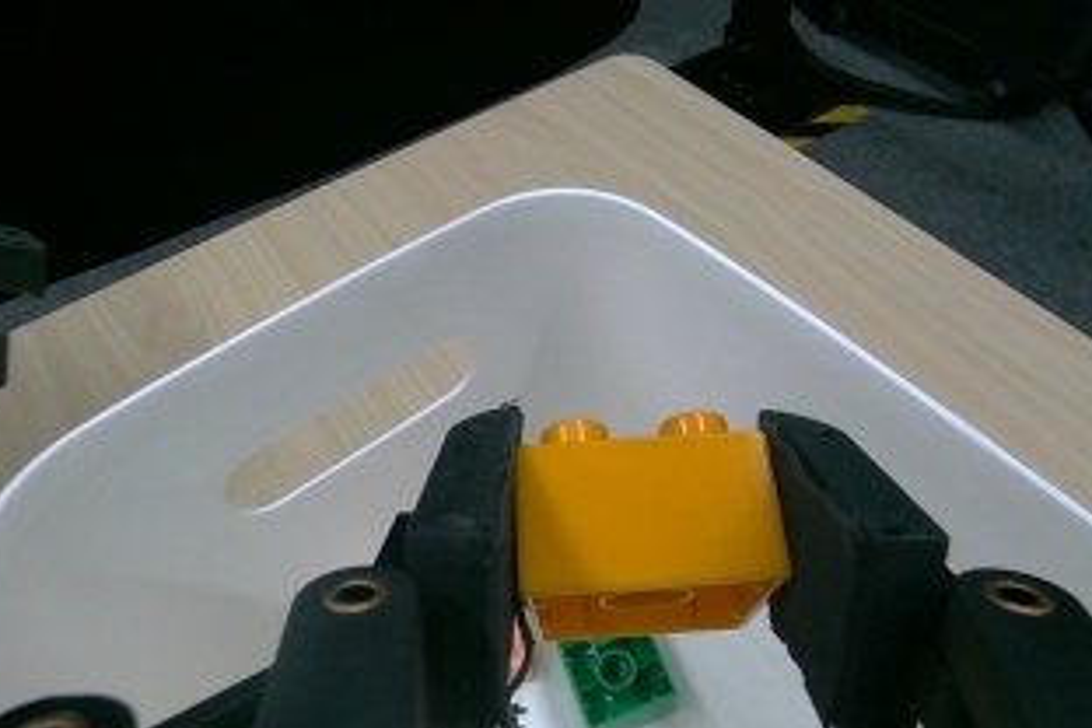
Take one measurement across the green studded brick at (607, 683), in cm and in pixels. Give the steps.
Actual size: about 3.1 cm
Opposite edges: (574, 695), (663, 664)
Apparent size = sqrt((663 - 574)^2 + (695 - 664)^2) = 94 px
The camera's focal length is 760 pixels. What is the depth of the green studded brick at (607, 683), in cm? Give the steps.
Depth = focal length * actual size / apparent size = 760 * 3.1 / 94 = 25.1 cm
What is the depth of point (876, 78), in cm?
153.9
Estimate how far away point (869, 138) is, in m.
1.46
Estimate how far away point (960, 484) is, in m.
0.17
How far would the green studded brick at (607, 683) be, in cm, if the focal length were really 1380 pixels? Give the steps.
Depth = focal length * actual size / apparent size = 1380 * 3.1 / 94 = 45.5 cm
